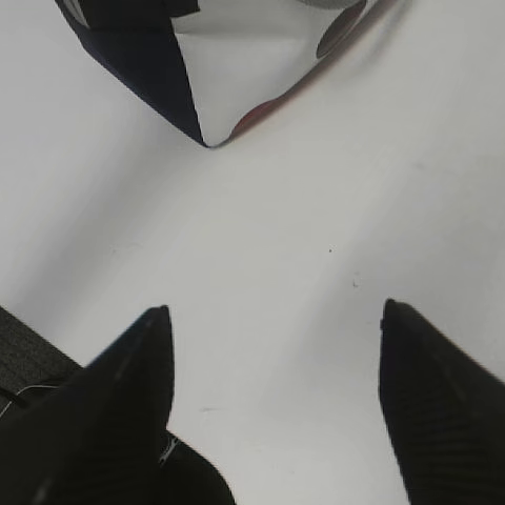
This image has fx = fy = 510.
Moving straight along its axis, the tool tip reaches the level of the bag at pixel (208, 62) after 0.234 meters.
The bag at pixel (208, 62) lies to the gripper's left.
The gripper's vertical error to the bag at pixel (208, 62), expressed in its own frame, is 0.037 meters up.
